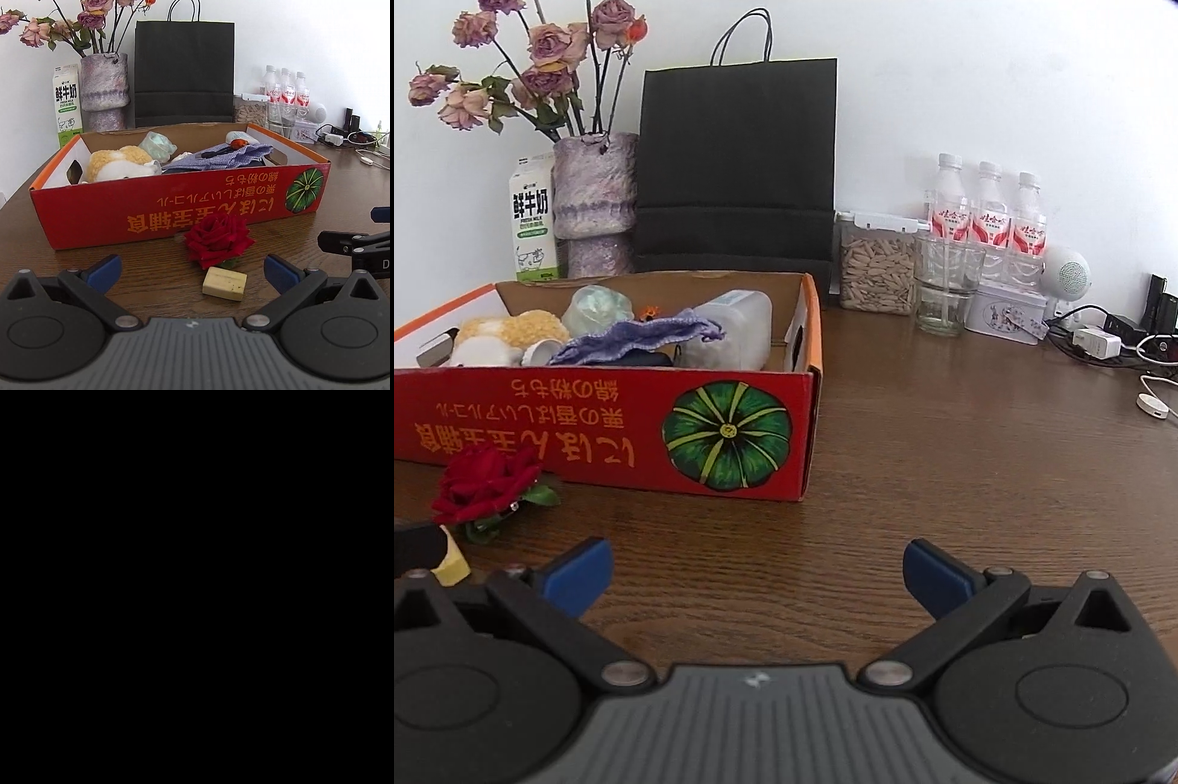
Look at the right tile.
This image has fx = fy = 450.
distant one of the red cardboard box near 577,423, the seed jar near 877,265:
seed jar
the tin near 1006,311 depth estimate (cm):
50.6
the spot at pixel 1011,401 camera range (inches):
13.8
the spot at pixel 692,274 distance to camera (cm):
39.2
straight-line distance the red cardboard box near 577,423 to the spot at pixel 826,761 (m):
0.197
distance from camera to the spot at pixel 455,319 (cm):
32.7
